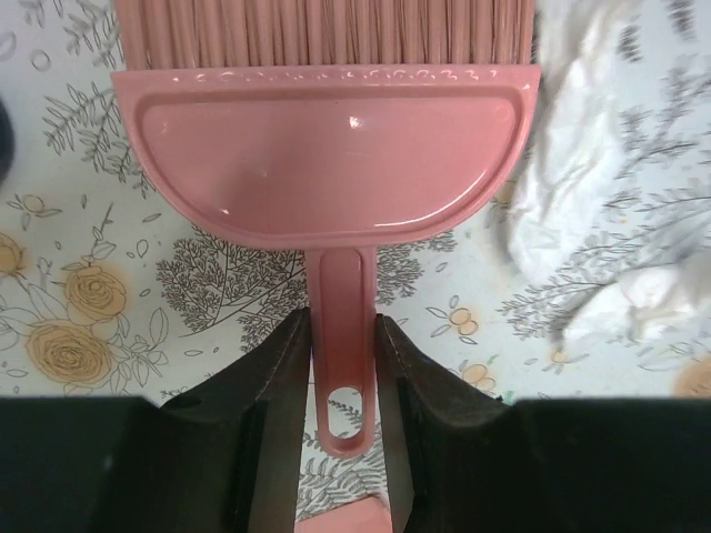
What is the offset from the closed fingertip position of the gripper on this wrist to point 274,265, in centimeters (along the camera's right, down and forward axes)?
(-3.0, -2.0, 3.9)

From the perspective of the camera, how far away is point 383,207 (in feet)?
0.433

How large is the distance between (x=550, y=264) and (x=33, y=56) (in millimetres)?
205

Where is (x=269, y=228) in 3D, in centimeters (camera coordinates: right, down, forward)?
(-2.3, -1.3, 13.2)

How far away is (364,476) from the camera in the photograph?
25.3 cm

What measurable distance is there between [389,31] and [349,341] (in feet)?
0.310

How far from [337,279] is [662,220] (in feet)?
0.473

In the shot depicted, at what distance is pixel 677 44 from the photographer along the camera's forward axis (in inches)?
5.95

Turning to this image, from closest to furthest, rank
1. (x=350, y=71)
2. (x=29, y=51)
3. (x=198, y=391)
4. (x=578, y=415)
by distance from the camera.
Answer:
(x=578, y=415), (x=198, y=391), (x=350, y=71), (x=29, y=51)

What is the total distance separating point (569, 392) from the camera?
226mm

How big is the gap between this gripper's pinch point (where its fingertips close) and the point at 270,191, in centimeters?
5.1

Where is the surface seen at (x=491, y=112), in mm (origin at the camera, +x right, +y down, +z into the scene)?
(41, -45, 123)

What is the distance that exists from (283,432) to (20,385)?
0.654ft

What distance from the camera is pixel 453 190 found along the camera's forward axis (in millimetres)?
131

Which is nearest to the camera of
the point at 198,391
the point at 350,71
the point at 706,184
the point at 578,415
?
the point at 578,415

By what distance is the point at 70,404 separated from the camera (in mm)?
34

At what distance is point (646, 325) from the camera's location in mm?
192

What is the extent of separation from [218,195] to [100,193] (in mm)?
74

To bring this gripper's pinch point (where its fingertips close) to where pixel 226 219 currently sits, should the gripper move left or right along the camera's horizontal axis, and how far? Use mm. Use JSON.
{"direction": "left", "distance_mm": 35}

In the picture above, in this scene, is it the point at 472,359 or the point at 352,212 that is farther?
the point at 472,359

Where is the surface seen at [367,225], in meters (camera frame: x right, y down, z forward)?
(0.006, -0.014, 0.134)

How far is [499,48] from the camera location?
0.390 feet

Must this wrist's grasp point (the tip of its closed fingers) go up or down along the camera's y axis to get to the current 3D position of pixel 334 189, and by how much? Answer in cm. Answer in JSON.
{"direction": "up", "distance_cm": 4.2}

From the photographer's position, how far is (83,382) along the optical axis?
0.708ft

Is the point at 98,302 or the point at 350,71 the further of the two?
the point at 98,302

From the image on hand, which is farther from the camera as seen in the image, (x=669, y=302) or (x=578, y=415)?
(x=669, y=302)

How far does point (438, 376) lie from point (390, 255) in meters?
0.100
